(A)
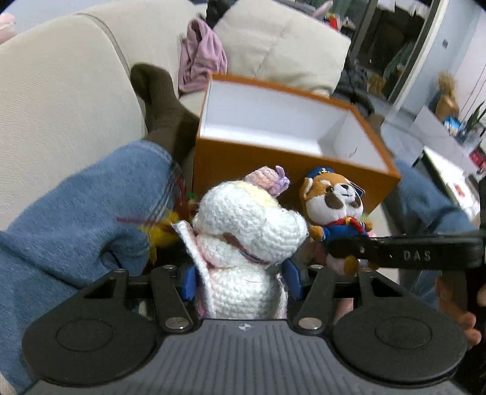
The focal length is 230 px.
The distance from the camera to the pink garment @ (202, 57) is 50.1 cm.
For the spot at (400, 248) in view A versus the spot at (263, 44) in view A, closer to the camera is the spot at (400, 248) in view A.
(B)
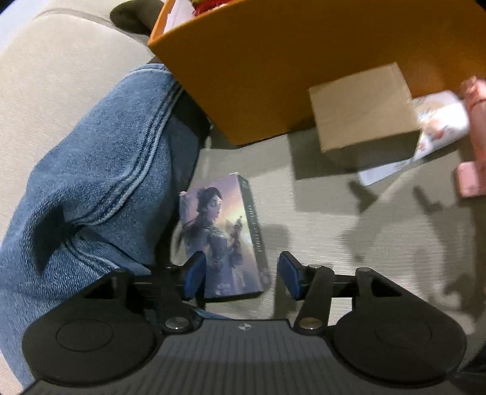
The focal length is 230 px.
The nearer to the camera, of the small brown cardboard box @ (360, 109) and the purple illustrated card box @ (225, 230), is the small brown cardboard box.
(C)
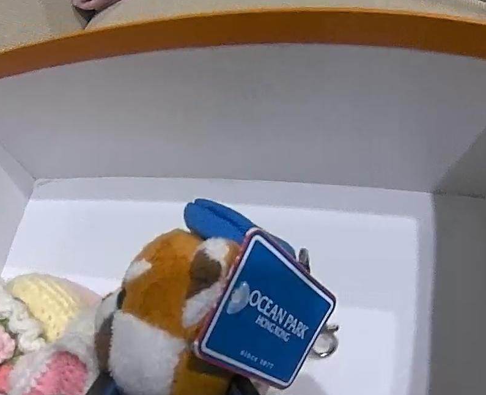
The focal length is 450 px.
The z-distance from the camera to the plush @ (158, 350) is 11.5 cm.
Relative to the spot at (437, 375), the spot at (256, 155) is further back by 5.5 cm.
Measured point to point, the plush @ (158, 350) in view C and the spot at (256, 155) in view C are 14.7 cm apart.
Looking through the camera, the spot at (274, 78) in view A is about 56.6 cm away.
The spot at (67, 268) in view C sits 26.4 cm from the camera.
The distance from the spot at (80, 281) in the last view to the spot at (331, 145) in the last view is 16.2 cm.
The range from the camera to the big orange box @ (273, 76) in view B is 12.0 cm.
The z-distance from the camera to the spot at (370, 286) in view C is 21.9 cm.
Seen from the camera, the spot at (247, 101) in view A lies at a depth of 41.4 cm.
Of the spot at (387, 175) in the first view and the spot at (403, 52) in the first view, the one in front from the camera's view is the spot at (387, 175) in the first view.
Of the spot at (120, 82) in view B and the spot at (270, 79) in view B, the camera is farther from the spot at (120, 82) in view B.
